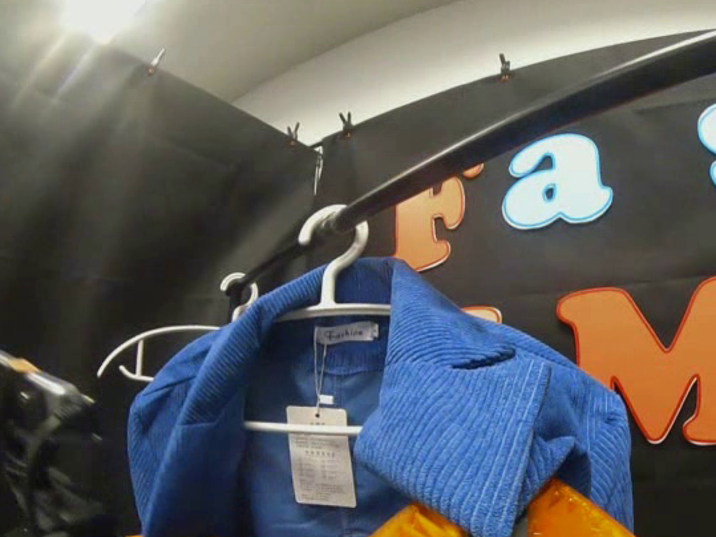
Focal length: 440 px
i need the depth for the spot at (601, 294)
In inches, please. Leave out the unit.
25.1
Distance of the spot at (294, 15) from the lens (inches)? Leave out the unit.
80.7
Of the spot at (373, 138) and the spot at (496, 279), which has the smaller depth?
spot at (496, 279)
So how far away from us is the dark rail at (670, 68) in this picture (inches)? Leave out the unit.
4.8
